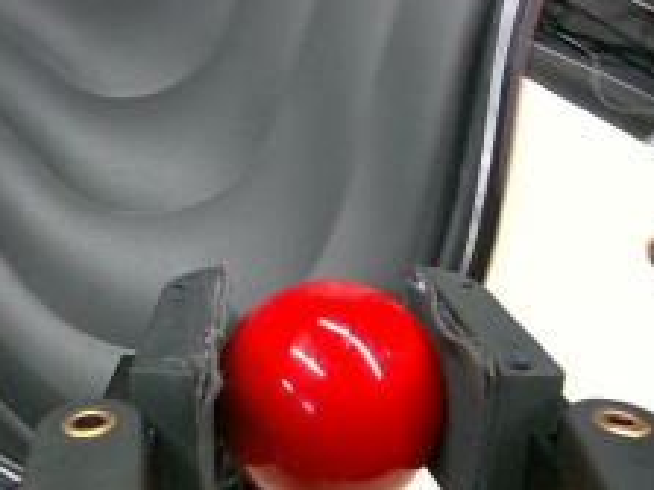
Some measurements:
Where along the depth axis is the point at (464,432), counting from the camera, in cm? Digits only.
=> 8.2
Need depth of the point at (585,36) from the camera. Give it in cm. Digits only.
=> 195.9
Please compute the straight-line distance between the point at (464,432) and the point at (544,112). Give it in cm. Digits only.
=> 38.3
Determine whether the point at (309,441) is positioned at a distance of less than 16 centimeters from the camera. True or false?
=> True.
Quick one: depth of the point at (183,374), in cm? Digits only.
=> 7.3
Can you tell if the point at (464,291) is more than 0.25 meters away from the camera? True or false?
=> False.
